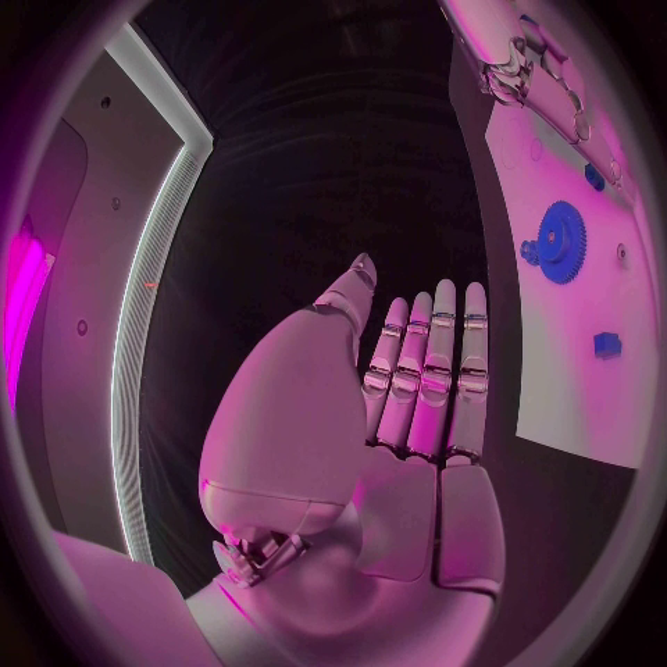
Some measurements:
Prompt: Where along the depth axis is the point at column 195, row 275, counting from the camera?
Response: Depth: 832 millimeters.

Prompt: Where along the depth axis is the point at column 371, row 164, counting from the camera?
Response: Depth: 744 millimeters.

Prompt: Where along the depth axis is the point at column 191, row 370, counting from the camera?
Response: Depth: 756 millimeters.

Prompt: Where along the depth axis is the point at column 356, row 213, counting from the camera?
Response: Depth: 720 millimeters.

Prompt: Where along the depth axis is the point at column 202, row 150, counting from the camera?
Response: Depth: 957 millimeters.

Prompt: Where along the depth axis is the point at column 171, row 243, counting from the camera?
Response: Depth: 920 millimeters.

